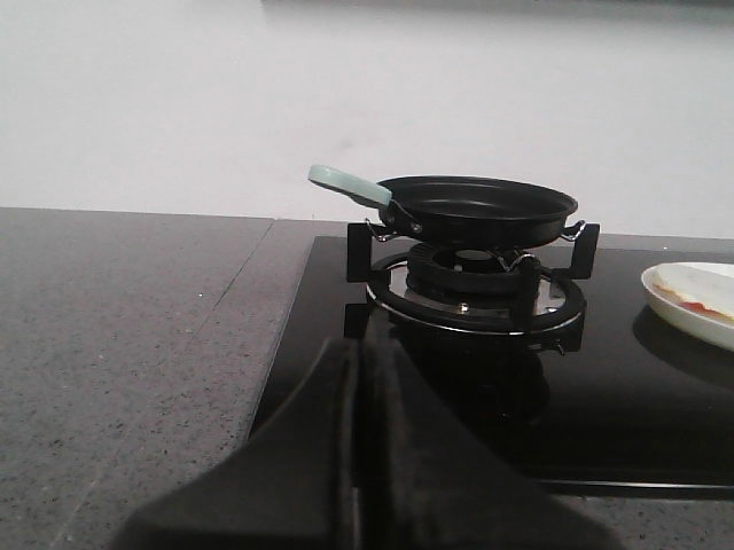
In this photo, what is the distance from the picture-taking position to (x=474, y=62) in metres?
0.683

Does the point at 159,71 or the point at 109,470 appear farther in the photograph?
the point at 159,71

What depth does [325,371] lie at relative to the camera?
105 millimetres

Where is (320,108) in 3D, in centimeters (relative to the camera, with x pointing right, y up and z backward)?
(-5.9, 17.6, -70.0)

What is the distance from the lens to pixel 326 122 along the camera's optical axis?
70.5 cm

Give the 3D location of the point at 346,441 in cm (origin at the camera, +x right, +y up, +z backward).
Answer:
(-0.3, -2.8, -8.4)

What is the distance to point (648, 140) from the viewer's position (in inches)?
27.99

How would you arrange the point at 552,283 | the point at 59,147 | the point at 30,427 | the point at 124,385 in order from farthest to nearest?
the point at 59,147
the point at 552,283
the point at 124,385
the point at 30,427

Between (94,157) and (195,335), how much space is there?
1.418ft

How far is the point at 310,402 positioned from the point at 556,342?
0.341 meters

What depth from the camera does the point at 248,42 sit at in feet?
2.216

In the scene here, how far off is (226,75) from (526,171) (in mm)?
394

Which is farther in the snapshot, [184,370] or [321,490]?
[184,370]

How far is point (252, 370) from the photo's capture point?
0.347 meters

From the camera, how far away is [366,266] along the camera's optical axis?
457mm

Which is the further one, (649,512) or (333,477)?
(649,512)

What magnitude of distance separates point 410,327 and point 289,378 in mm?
109

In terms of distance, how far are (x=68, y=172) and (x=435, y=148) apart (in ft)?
1.538

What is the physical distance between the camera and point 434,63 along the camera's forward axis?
2.243 ft

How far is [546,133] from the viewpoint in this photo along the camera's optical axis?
709 millimetres

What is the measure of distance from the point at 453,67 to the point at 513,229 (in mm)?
373

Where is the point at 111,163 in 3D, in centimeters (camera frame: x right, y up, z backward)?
(-32.5, 11.0, -72.0)

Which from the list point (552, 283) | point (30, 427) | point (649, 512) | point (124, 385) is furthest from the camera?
point (552, 283)
